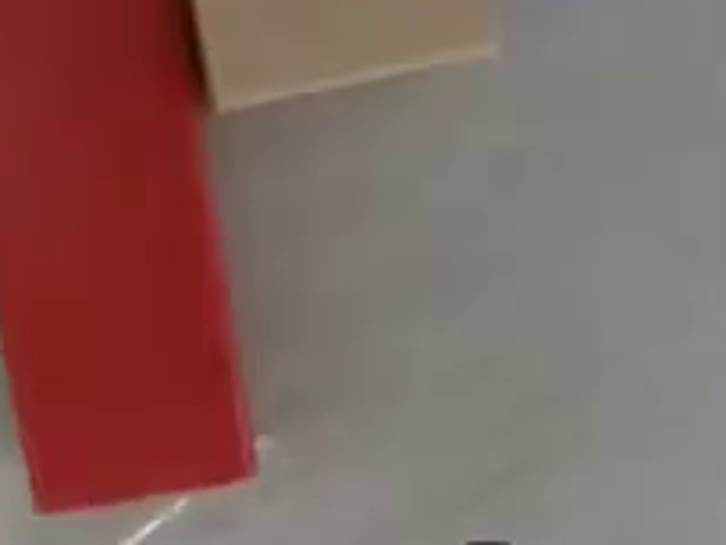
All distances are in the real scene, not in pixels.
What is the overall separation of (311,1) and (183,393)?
0.165 feet

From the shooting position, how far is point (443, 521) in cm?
17.5

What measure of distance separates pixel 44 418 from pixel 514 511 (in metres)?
0.073

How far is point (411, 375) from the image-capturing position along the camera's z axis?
171mm

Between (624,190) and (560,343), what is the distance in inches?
0.90

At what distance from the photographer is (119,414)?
0.479 feet

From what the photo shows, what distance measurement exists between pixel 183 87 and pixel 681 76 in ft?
0.234

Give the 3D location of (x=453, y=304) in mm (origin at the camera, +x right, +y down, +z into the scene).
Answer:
(12, 5, 170)

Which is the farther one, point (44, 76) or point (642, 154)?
point (642, 154)

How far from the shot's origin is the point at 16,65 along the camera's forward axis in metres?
0.136

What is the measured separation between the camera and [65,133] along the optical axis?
138 millimetres

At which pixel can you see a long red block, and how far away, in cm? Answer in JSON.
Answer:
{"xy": [69, 137], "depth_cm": 13.9}

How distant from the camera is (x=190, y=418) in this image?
147mm

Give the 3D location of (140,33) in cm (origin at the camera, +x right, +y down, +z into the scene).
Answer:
(-2.6, -2.8, 13.6)

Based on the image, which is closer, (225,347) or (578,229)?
(225,347)

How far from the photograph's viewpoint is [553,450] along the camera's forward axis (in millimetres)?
176

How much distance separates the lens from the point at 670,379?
6.98 inches

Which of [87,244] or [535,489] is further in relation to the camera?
[535,489]
